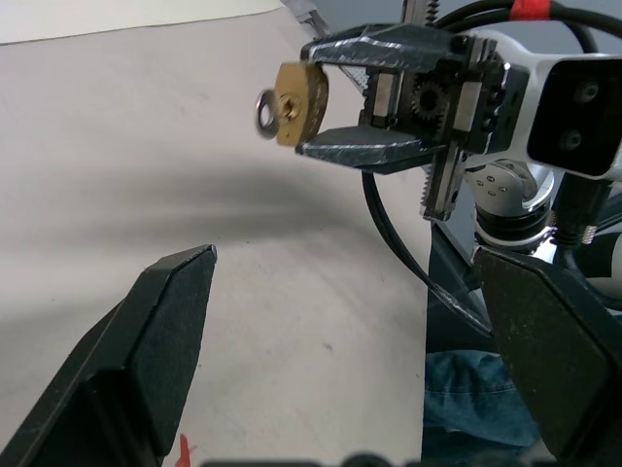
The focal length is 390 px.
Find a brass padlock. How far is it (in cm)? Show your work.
Position in the image: (296, 102)
Edges: (278, 142), (306, 64)
Size in the image = sqrt((306 - 278)^2 + (142 - 64)^2) = 83 px
Real size: about 2.8 cm
Distance from the camera = focal length * real size / size in the image = 390 * 2.8 / 83 = 13.2 cm
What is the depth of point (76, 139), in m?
0.208
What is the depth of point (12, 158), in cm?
17.8
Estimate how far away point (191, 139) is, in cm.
27.7
